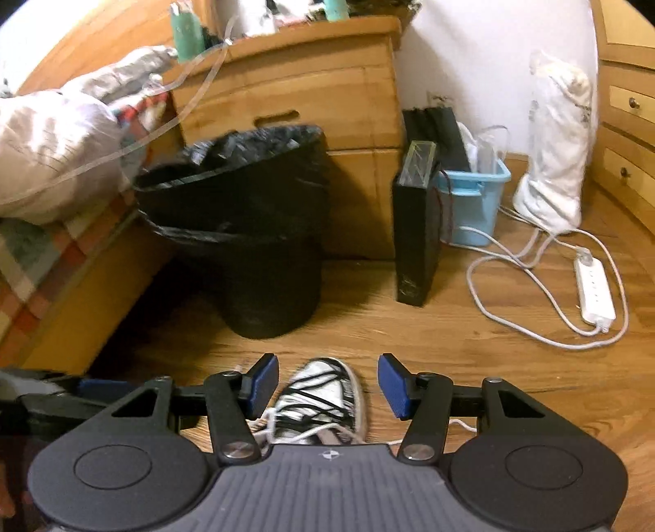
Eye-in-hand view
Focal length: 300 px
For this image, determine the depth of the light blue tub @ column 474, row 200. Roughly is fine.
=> 0.54 m
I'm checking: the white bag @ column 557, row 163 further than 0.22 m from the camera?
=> Yes
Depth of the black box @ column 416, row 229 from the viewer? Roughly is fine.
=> 0.42 m
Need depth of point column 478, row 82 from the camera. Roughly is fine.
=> 0.63 m
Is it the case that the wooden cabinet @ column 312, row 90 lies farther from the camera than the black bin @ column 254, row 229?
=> Yes
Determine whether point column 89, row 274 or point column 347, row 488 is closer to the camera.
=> Point column 347, row 488
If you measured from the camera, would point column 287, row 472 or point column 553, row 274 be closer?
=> Point column 287, row 472
